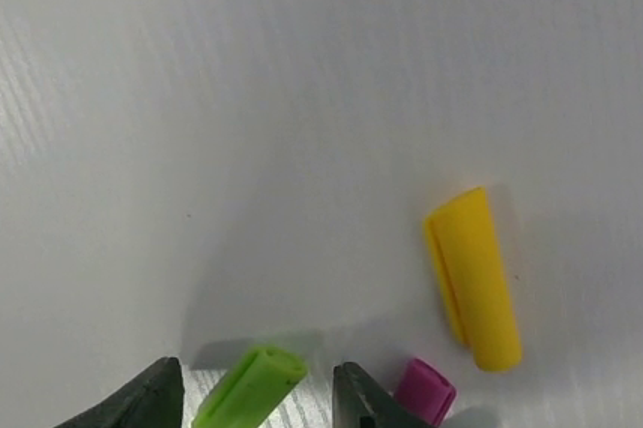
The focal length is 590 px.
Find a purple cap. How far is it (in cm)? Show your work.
Location: (424, 391)
Edges: (402, 378), (450, 407)
Size in pixels = √((450 - 402)² + (407 - 378)²) = 56 px
Real size ≈ 1.4 cm
Depth = focal length × real size / size in pixels = 590 × 1.4 / 56 = 14.8 cm
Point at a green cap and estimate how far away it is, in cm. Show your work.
Location: (250, 391)
Edges: (215, 387), (258, 425)
Size in pixels = √((258 - 215)² + (425 - 387)²) = 57 px
Real size ≈ 1.5 cm
Depth = focal length × real size / size in pixels = 590 × 1.5 / 57 = 15.5 cm
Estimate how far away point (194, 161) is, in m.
0.14
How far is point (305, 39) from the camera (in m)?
0.12
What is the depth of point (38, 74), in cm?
13.5
